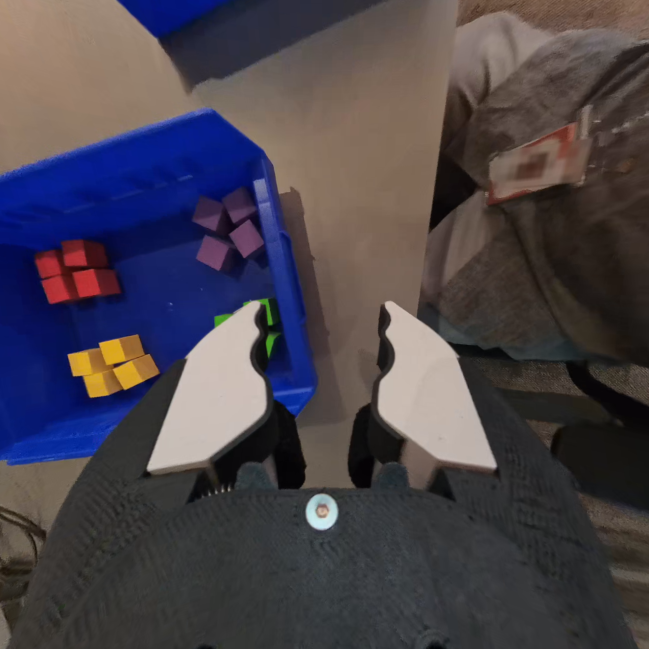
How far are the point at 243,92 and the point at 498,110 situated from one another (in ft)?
1.032

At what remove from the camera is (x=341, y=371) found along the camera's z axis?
11.24 inches

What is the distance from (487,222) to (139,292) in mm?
441

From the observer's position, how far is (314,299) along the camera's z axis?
278 mm

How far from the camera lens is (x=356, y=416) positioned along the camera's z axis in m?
0.289

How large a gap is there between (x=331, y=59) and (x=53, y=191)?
0.255 meters

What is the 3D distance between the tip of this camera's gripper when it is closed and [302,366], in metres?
0.106

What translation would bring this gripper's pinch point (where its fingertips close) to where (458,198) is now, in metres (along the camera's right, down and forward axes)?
(0.200, -0.178, 0.262)

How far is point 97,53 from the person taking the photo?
10.49 inches

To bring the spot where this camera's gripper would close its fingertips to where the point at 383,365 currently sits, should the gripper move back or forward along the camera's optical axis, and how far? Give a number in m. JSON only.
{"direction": "back", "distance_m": 0.038}

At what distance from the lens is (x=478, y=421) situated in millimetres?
70

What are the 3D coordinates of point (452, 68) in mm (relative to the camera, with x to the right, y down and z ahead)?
(167, -335, 357)

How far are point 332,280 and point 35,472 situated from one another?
462mm

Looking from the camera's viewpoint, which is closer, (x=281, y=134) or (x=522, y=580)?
(x=522, y=580)

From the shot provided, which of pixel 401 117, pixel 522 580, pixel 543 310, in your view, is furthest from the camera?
pixel 543 310

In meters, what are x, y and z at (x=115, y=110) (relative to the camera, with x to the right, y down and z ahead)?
(-0.209, -0.214, 0.273)

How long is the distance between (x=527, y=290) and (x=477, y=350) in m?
0.168

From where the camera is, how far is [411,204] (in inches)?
9.94

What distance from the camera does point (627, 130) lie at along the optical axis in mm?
248

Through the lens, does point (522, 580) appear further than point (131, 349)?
No

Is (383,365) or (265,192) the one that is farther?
(265,192)

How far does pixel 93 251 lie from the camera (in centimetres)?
28.0

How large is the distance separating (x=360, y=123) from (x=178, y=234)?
20.7 cm

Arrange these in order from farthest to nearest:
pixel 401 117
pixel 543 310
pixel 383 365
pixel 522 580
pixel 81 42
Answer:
pixel 543 310
pixel 81 42
pixel 401 117
pixel 383 365
pixel 522 580

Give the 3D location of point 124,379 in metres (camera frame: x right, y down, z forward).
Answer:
(-0.210, 0.058, 0.287)

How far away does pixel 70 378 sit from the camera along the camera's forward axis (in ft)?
1.008

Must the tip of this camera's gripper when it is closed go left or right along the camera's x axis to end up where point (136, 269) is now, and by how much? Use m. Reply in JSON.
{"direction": "left", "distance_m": 0.203}
